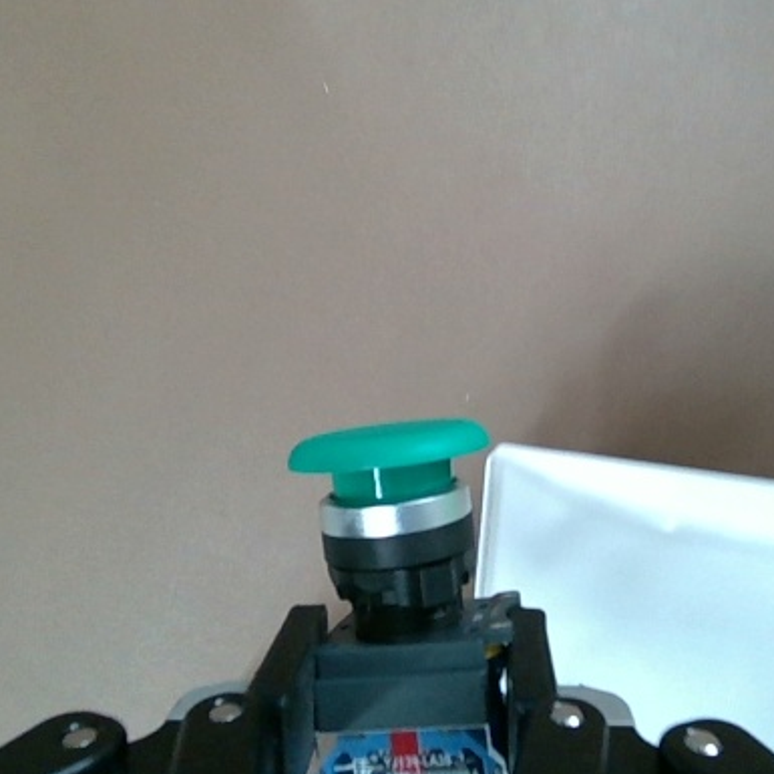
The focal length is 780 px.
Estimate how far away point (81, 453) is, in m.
0.453
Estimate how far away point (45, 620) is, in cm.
48.8
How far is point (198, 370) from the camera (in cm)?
42.6
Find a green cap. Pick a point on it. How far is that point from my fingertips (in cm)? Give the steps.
Where the fingertips would meet: at (420, 656), depth ≈ 16.4 cm
Green cap: at (389, 461), depth ≈ 14.6 cm
Forward = object depth - fingertip depth = 14.6 - 16.4 = -1.8 cm
Right of the fingertips ≈ -0.5 cm
Down from the fingertips ≈ -4.3 cm
Distance = √(forward² + right² + down²) = √((-1.8)² + (-0.5)² + (-4.3)²) = 4.7 cm
